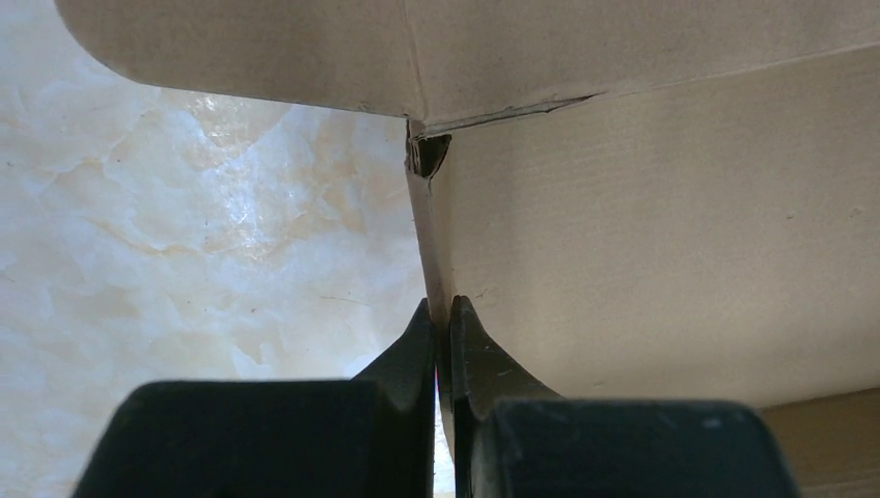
### gripper has to go left to reach the cardboard @ column 649, row 220?
No

### The cardboard @ column 649, row 220 is how far from the camera in inches?
7.0

